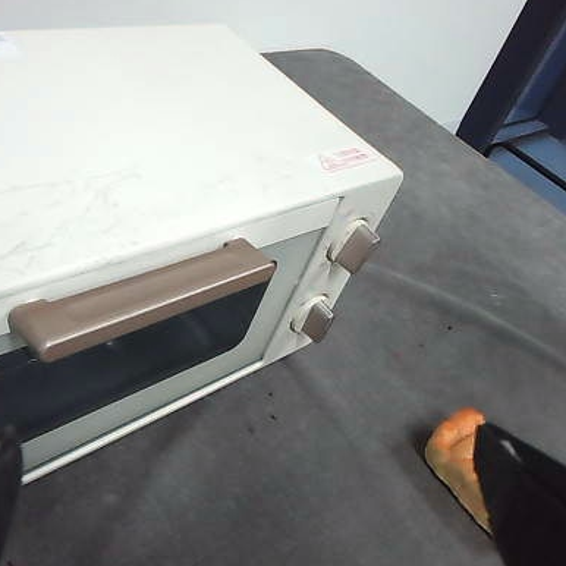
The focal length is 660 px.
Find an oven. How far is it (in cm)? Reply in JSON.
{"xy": [63, 185], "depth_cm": 32.6}
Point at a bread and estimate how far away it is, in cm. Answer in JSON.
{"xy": [456, 455], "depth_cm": 51.9}
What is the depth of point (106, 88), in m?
0.406
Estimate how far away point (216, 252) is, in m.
0.344
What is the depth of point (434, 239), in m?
0.796
